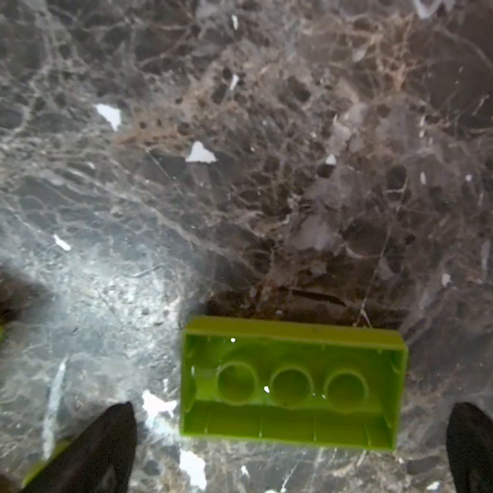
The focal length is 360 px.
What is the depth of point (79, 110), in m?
0.106
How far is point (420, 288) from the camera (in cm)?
11.4
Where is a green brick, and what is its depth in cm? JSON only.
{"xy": [276, 381], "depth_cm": 10.6}
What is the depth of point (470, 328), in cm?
11.5
